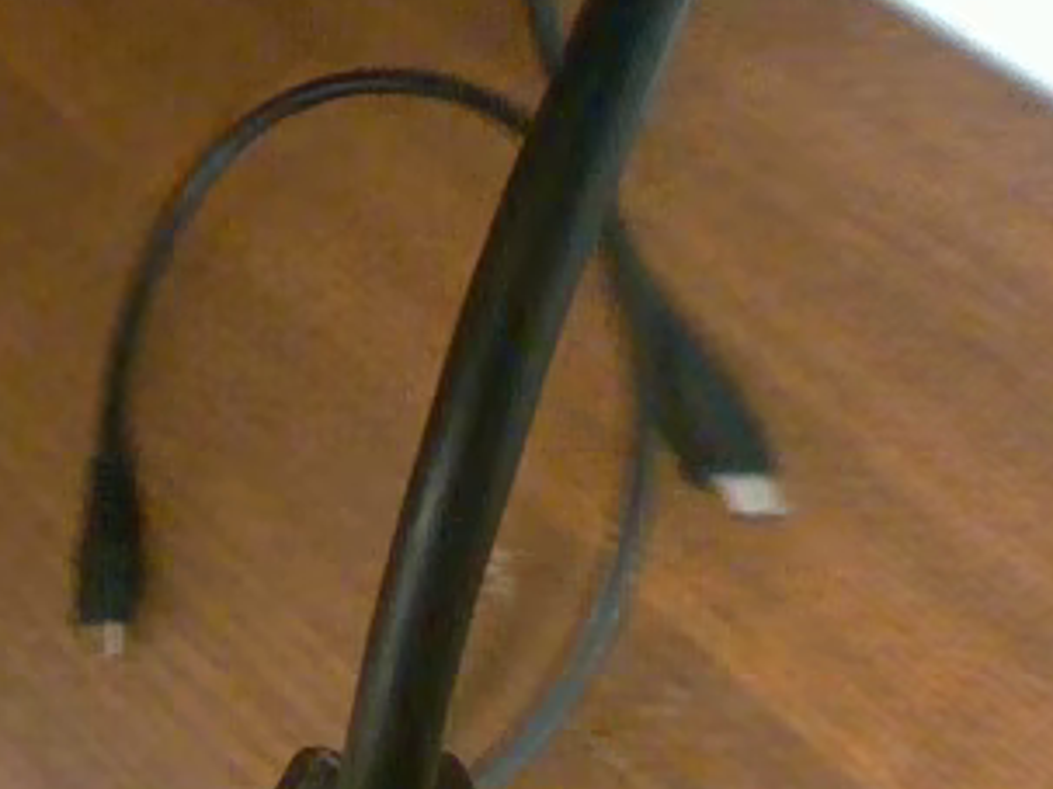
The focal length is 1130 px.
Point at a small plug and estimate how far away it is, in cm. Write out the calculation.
Location: (112, 564)
Endpoints: (111, 450), (111, 655)
Size in pixels = 655 - 450 = 205 px
True size ≈ 4.9 cm
Depth = focal length * true size / size in pixels = 1130 * 4.9 / 205 = 27.0 cm
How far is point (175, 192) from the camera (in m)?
0.293
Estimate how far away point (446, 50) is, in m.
0.291
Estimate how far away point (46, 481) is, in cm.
27.7
